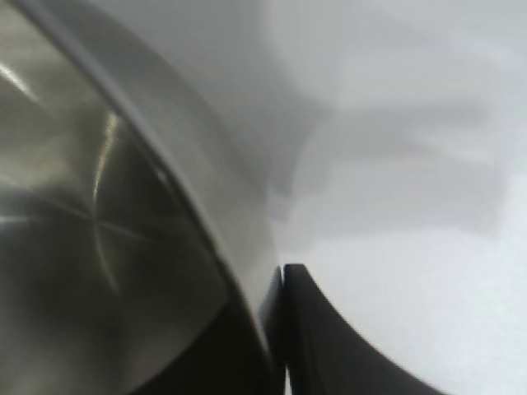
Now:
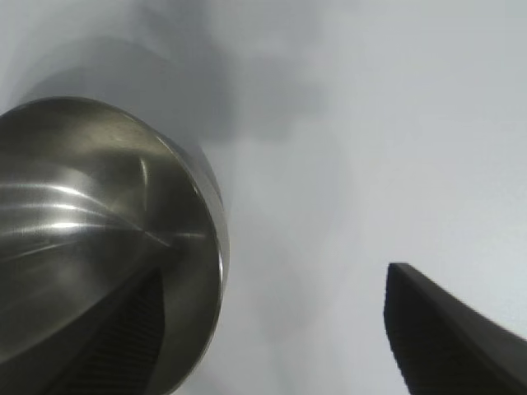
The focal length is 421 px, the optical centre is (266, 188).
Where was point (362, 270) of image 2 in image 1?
[349, 236]
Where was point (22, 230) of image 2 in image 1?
out of view
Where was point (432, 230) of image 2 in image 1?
[504, 141]
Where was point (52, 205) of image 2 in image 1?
out of view
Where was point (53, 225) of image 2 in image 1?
out of view
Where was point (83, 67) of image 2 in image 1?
out of view
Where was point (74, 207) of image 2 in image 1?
out of view
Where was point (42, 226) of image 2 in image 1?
out of view
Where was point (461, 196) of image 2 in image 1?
out of view
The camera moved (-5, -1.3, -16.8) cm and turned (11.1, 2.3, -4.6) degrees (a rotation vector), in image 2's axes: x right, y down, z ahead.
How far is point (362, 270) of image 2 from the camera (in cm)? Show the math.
Match in image 1: (349, 236)
Lens distortion: small
Corrected for the turn = (349, 236) rotated by (-11.1, -2.3, 4.6) degrees = (327, 327)
Shift in y = 327 − 270 = 57 px
Pixels from centre = 327 − 188 = 139 px
Depth = (focal length × move down − pixels from centre × move ahead) ÷ shift = (421 × (-1.3) − 139 × (-16.8)) ÷ 57 = (-547.3 − (-2335.2)) ÷ 57 = 1787.9 ÷ 57 = 31.4 cm
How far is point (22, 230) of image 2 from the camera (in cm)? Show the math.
Match in image 1: out of view, so can't triangulate
Depth by eye ≈ 30.6 cm
